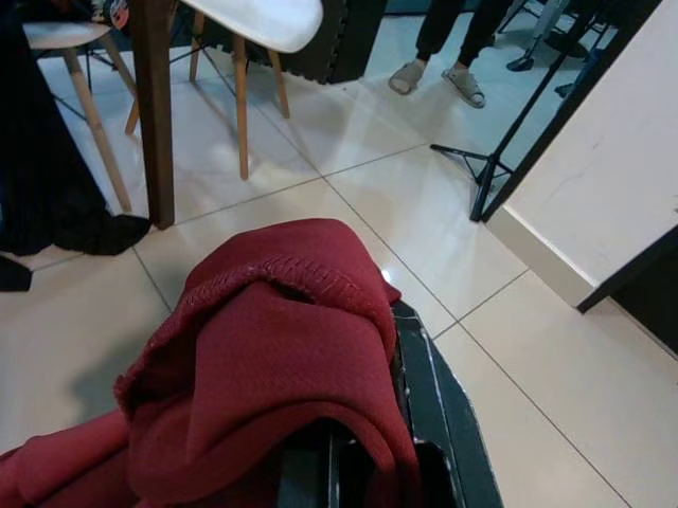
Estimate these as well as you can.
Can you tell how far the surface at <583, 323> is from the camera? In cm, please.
Looks like 122.5 centimeters.

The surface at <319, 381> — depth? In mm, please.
Estimated at 62 millimeters.

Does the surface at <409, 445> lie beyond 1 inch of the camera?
yes

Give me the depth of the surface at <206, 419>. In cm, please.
The surface at <206, 419> sits about 6.5 centimeters away.

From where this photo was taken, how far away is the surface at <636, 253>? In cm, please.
Somewhere near 107.9 centimeters.

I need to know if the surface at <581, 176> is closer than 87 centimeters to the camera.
no

